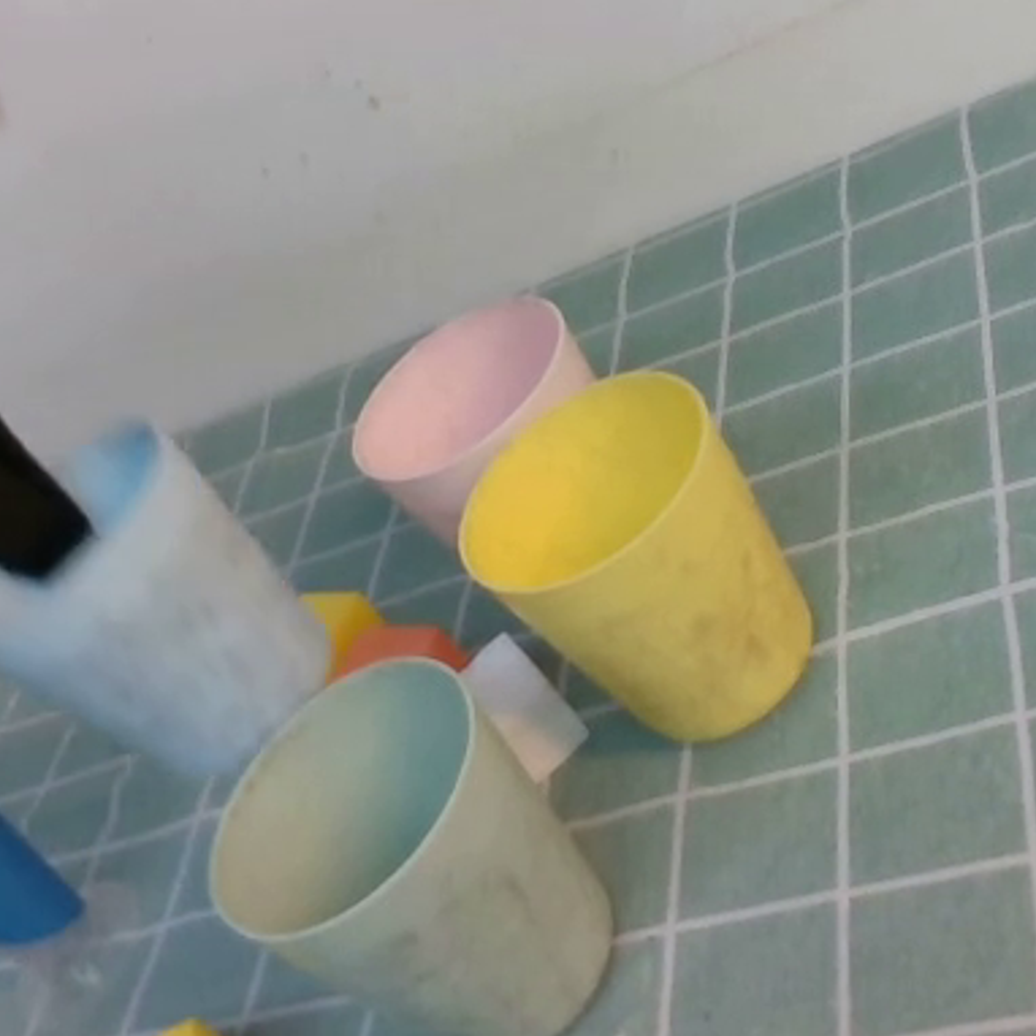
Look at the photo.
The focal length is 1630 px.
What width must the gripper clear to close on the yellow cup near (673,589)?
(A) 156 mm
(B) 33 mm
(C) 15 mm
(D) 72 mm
(D) 72 mm
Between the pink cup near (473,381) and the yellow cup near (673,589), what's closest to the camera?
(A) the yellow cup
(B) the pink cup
(A) the yellow cup
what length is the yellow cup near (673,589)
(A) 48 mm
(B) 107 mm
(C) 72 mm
(B) 107 mm
